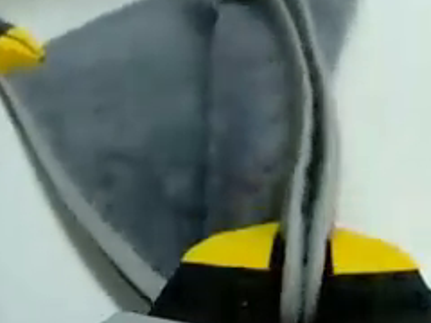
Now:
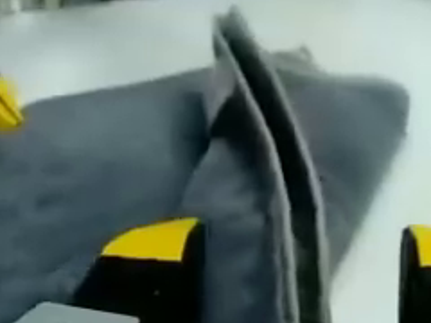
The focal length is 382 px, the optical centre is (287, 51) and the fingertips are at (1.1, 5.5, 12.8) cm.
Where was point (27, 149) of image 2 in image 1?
[60, 72]
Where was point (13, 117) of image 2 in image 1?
[36, 54]
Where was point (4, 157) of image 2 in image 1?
[42, 82]
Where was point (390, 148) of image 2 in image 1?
[352, 9]
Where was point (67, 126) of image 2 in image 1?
[86, 47]
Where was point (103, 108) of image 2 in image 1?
[110, 27]
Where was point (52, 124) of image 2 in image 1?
[72, 51]
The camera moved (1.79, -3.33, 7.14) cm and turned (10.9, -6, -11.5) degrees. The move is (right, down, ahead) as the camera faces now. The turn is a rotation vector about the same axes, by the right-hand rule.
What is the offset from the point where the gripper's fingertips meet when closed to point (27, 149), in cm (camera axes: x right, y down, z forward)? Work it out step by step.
Match in image 1: (60, 72)
Lens distortion: too large to triangulate
Estimated depth ≈ 21.1 cm
Right of the camera ≈ -17.8 cm
Down from the camera ≈ 6.7 cm
Offset = (right, down, depth) − fingertips = (-17.8, 6.7, 21.1) − (1.1, 5.5, 12.8) = (-18.9, 1.2, 8.3) cm
Between the fingers? no
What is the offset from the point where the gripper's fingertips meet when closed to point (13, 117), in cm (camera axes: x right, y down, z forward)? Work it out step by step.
Match in image 1: (36, 54)
Lens distortion: too large to triangulate
Estimated depth ≈ 24.3 cm
Right of the camera ≈ -21.8 cm
Down from the camera ≈ 5.2 cm
Offset = (right, down, depth) − fingertips = (-21.8, 5.2, 24.3) − (1.1, 5.5, 12.8) = (-22.9, -0.3, 11.5) cm
Between the fingers? no
